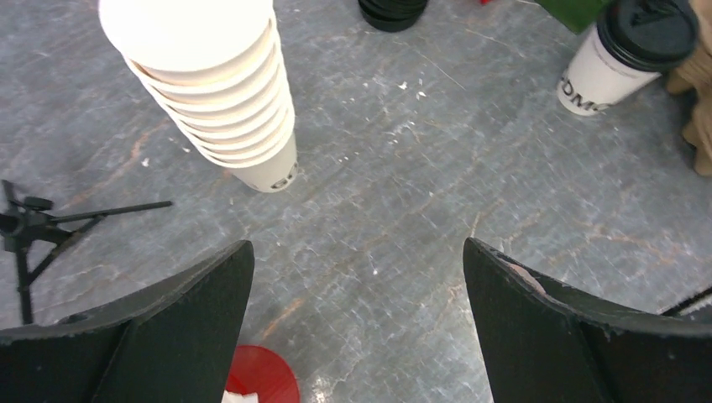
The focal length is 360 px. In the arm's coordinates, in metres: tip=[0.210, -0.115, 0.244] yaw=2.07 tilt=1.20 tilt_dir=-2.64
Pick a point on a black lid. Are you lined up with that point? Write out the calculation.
Black lid: pixel (653, 27)
Going straight down, the gripper lands at: (360, 292)
Gap right in the image: about 0.274 m
Gap up in the image: about 0.227 m
Image right, in the arm's axes = (cos(yaw), sin(yaw)) = (cos(2.07), sin(2.07)) = (-0.479, 0.878)
Image up, in the arm's axes = (-sin(yaw), cos(yaw)) = (-0.878, -0.479)
Move = gap right * image right + gap up * image up = 0.274 * (-0.479, 0.878) + 0.227 * (-0.878, -0.479) = (-0.331, 0.132) m
Goal = tip + move = (0.210, -0.115) + (-0.331, 0.132) = (-0.121, 0.017) m
Distance to move = sqrt((-0.331)^2 + 0.132^2) = 0.356 m
Lined up (within 0.02 m)? 0.356 >= 0.02, so no
